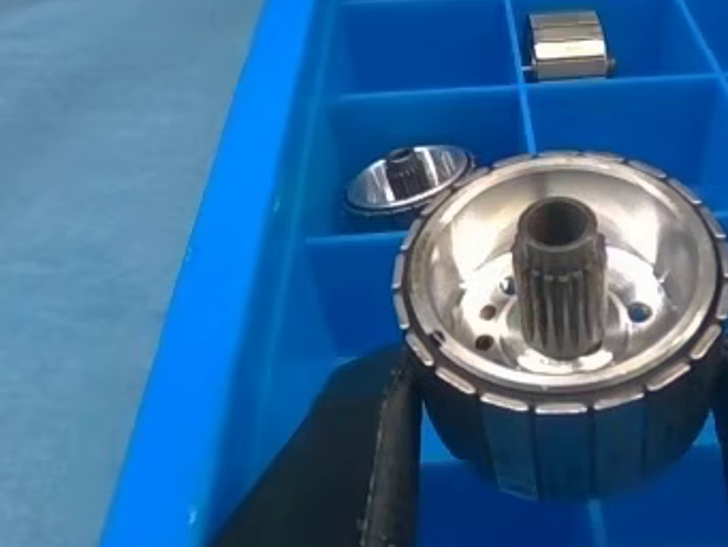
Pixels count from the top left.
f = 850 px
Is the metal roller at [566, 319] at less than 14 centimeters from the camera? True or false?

True.

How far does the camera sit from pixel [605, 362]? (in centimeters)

9.0 centimeters.

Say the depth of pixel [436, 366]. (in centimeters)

9.3 centimeters.

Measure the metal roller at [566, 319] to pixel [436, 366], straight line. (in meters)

0.015 meters.

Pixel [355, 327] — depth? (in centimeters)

18.5 centimeters.

